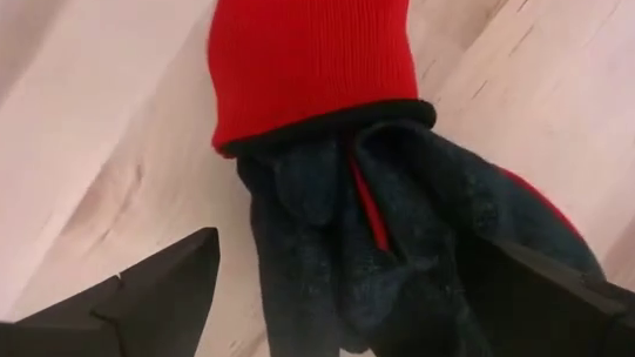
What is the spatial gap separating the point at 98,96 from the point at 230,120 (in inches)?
2.61

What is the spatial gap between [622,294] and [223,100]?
10.2 cm

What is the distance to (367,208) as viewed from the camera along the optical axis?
107 mm

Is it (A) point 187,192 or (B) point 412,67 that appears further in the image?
(A) point 187,192

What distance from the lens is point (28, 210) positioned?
14.1 cm

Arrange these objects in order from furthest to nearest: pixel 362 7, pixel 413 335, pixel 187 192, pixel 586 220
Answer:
pixel 586 220 → pixel 187 192 → pixel 413 335 → pixel 362 7

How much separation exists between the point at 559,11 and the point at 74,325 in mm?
195

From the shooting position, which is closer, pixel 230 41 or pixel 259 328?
pixel 230 41

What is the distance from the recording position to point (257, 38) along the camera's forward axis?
101mm

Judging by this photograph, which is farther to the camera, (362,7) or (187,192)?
(187,192)

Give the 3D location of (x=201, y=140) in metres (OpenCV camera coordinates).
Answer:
(-0.045, -0.015, 0.147)

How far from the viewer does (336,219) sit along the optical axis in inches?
4.35

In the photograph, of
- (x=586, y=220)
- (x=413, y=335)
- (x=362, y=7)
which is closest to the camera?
(x=362, y=7)

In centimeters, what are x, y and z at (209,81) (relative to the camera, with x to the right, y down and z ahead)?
(-4.2, -3.7, 14.4)

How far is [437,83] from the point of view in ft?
0.515

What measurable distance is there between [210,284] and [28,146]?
3.93 inches

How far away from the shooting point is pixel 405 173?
108 mm

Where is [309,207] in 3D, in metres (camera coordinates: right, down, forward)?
(-0.002, 0.008, 0.104)

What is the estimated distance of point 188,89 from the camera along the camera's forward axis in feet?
0.471

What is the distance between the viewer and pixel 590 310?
65 mm

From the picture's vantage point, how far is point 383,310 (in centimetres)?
11.8

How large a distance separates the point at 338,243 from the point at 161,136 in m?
0.081

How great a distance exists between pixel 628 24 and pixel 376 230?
152 millimetres
